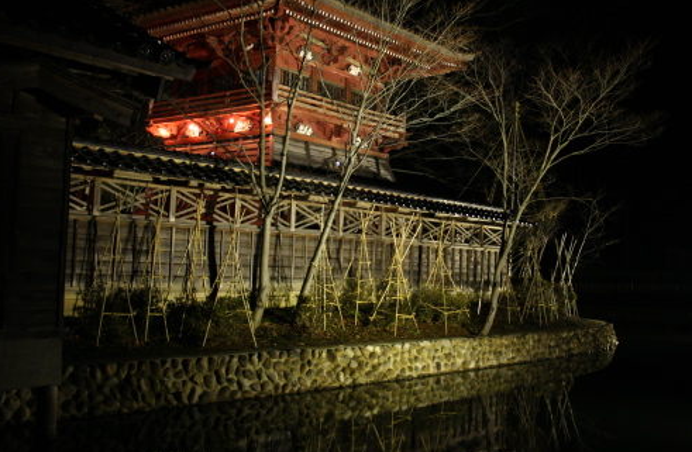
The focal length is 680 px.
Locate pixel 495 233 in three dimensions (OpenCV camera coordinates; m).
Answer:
(5.25, 0.25, 23.68)

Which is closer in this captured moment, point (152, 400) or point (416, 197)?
point (152, 400)

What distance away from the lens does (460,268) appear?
2238 centimetres

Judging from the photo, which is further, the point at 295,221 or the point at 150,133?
the point at 150,133

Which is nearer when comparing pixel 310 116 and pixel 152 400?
pixel 152 400

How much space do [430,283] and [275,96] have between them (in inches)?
278

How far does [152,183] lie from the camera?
14.5 meters

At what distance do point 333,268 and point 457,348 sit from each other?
394 centimetres

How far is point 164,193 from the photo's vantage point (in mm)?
14555

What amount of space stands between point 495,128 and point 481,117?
6.96 ft

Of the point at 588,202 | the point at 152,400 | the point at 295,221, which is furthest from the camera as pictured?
the point at 588,202

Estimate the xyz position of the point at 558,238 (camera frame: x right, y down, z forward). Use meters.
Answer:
(11.45, 0.68, 36.20)

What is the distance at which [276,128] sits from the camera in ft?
66.1

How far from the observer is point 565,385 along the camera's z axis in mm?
15105

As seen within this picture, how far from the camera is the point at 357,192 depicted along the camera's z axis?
1782 cm

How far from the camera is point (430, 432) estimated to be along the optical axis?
10.5 m

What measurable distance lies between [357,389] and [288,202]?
17.6 feet

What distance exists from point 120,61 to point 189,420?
5663mm

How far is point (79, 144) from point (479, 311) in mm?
12134

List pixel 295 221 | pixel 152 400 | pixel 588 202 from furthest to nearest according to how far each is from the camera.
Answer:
pixel 588 202 → pixel 295 221 → pixel 152 400

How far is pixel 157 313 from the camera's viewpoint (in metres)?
12.5

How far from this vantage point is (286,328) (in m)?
14.5

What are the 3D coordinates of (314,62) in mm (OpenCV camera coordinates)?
(-889, -4703, 19427)
